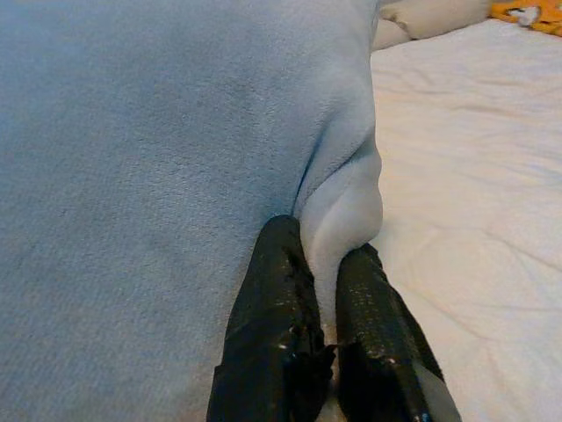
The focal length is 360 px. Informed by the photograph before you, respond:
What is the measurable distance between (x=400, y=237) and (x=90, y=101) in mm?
357

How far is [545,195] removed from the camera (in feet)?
1.302

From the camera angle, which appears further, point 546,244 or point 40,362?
point 546,244

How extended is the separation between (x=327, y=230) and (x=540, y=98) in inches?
26.52

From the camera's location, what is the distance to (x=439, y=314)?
31.0cm

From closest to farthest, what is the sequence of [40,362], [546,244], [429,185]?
[40,362] < [546,244] < [429,185]

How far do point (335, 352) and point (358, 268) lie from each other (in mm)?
17

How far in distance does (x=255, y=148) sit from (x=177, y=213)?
0.092ft

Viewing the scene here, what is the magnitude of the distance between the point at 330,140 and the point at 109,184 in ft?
0.193

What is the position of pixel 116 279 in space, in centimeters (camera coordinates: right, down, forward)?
(-3.7, 1.6, 8.1)

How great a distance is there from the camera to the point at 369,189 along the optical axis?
9.7cm

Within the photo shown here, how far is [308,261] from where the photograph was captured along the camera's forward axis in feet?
0.251

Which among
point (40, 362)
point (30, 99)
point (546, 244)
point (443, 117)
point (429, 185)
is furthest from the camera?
point (443, 117)

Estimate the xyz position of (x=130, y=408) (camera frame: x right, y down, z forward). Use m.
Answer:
(-0.030, 0.040, 0.071)

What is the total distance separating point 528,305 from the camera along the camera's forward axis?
0.978 feet

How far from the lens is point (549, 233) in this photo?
1.160ft

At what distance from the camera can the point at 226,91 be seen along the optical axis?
0.339 ft

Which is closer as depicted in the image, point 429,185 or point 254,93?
point 254,93

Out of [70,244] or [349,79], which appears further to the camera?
[349,79]

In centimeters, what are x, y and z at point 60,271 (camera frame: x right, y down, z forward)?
(-4.8, 1.3, 7.8)

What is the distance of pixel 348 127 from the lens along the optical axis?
0.101 metres

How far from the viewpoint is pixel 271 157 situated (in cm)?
10.0

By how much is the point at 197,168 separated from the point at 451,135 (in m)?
0.547
